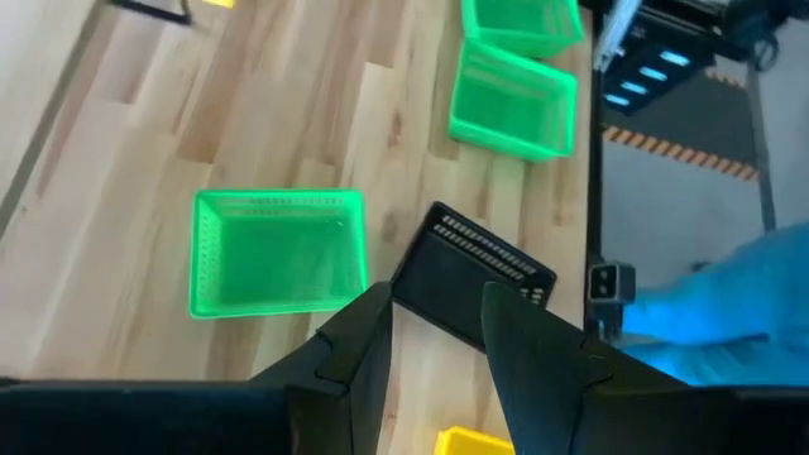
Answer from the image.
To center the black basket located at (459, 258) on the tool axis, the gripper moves 5 centimetres to the right and 13 centimetres down.
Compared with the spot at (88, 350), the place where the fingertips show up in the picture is higher.
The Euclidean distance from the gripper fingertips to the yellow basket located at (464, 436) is 35 centimetres.
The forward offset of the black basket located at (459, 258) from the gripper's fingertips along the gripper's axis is 33 centimetres.
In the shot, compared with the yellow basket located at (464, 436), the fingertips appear higher.
